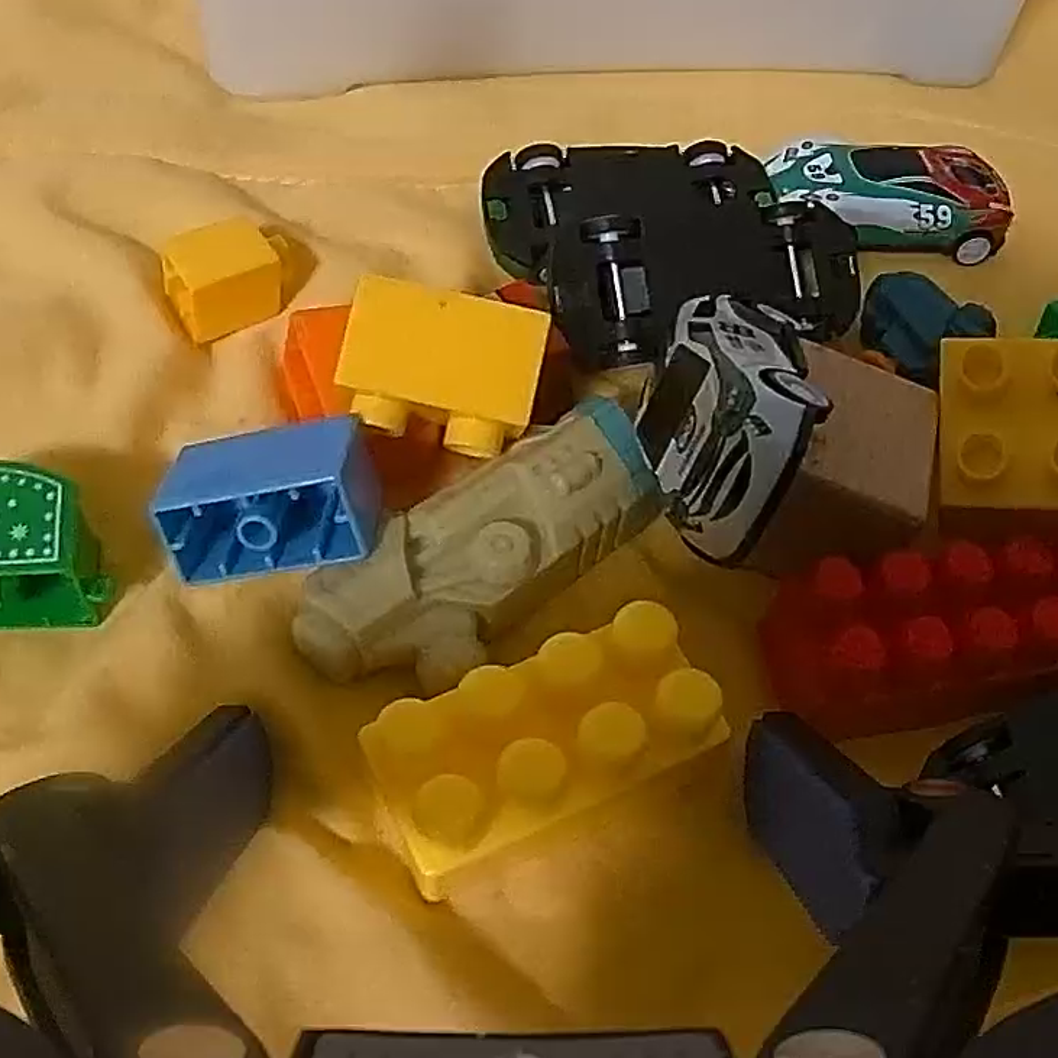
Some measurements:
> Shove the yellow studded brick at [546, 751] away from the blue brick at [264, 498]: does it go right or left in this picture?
Right.
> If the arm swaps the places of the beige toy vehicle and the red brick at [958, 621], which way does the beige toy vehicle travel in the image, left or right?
Right.
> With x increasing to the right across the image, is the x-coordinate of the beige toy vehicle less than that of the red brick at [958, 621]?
Yes.
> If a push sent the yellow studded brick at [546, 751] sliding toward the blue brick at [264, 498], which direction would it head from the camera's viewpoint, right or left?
Left.
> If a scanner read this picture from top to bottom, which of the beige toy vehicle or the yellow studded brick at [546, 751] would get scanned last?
The yellow studded brick.
